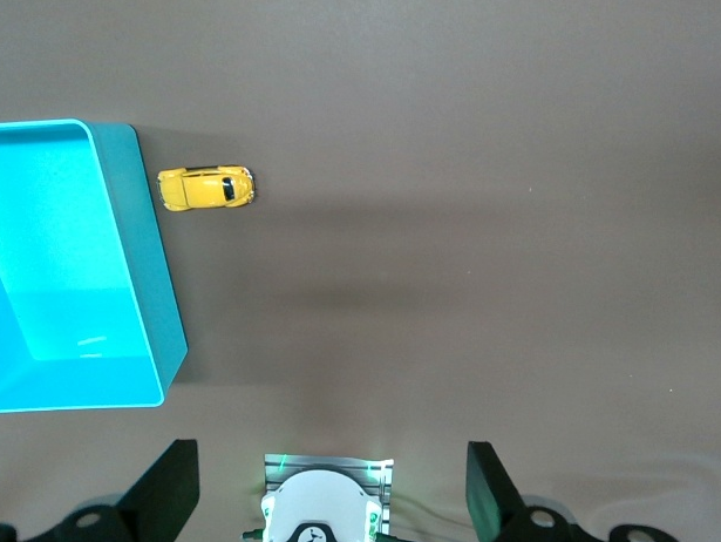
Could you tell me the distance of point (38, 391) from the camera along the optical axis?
1.852ft

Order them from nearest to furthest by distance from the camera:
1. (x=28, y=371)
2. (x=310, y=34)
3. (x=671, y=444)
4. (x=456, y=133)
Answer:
(x=310, y=34), (x=456, y=133), (x=28, y=371), (x=671, y=444)

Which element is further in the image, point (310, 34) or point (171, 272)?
point (171, 272)

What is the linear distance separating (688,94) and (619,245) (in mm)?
175

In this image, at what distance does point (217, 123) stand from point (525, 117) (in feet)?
1.121

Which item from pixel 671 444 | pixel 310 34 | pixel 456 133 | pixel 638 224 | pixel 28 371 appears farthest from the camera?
pixel 671 444

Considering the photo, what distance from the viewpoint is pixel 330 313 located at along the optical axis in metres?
0.594

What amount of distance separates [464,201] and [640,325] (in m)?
0.295

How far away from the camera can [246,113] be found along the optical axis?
505mm

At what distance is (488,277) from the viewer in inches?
22.40

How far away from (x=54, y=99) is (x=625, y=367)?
78.0 centimetres

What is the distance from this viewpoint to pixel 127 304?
23.44 inches

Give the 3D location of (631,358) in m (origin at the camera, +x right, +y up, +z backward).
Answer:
(0.367, -0.118, -0.607)

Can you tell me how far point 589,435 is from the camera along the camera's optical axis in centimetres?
65.7

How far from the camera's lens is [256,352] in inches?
24.36

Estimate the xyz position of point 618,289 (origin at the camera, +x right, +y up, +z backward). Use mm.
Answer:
(327, -23, -570)

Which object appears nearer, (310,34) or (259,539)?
(310,34)

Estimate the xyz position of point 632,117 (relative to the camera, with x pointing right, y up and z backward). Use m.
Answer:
(0.298, 0.168, -0.495)

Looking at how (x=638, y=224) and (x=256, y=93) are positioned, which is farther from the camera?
(x=638, y=224)

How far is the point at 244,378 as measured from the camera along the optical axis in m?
0.635

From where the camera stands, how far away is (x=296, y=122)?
19.97 inches

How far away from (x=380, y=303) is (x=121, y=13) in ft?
1.400

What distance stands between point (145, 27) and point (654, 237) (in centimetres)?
62.1
